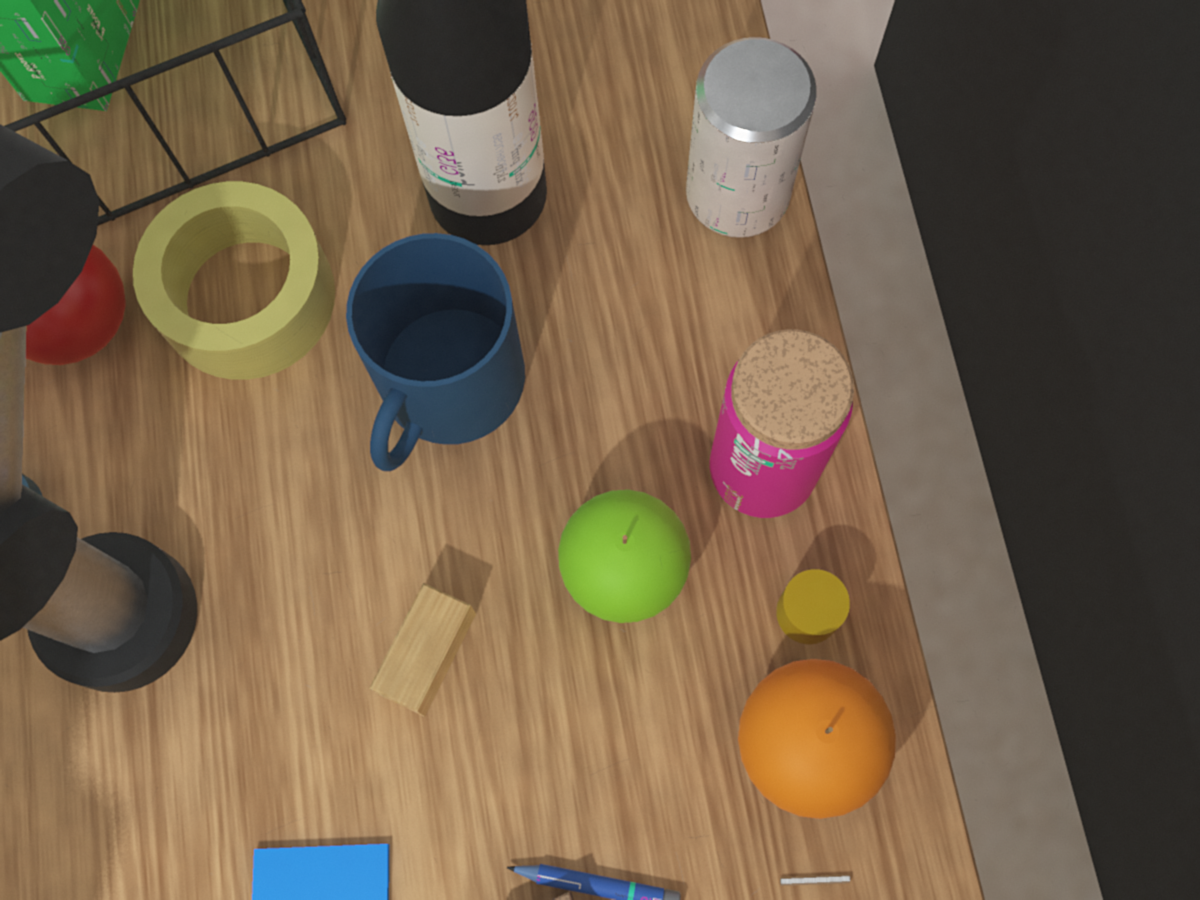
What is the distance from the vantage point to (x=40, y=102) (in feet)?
2.798

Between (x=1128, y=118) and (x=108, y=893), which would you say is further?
(x=1128, y=118)

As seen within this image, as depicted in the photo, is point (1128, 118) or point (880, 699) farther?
point (1128, 118)

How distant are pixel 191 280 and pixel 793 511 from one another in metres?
0.398

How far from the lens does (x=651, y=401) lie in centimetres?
78.7

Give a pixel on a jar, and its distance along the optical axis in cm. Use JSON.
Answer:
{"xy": [780, 422], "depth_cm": 62.9}

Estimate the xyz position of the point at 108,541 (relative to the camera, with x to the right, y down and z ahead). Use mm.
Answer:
(-275, 51, 730)

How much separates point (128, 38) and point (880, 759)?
660mm

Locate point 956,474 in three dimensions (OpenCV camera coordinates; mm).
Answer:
(394, 27, 1441)

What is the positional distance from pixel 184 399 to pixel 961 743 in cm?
90.8

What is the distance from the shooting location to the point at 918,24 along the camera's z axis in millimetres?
1408

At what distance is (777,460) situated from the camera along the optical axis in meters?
0.650

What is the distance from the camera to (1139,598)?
1.102m

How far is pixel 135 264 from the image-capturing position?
766mm

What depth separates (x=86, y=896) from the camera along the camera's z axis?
70.7 centimetres

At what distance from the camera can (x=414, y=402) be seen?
2.333 feet

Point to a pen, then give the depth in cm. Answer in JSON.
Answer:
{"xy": [593, 883], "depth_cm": 69.6}

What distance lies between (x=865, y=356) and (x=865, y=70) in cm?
37.5
